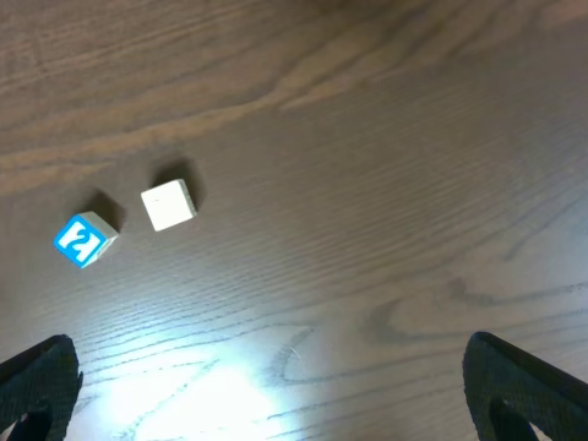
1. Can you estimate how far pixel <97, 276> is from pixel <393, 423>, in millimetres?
287
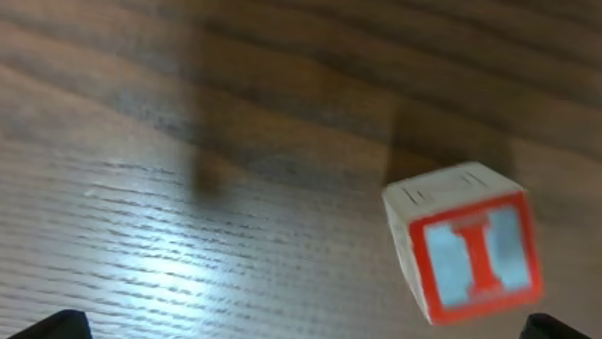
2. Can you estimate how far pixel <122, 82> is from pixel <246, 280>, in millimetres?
70
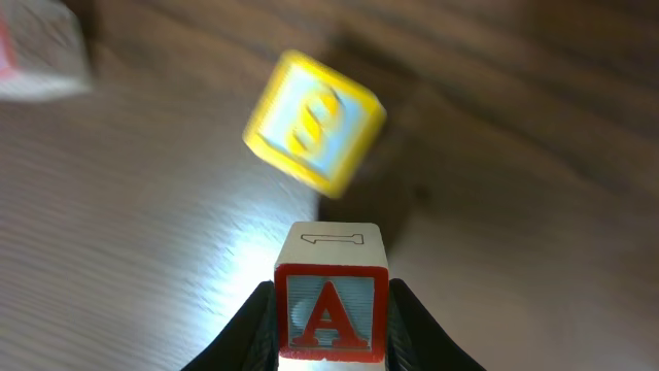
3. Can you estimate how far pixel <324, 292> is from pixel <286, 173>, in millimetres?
53
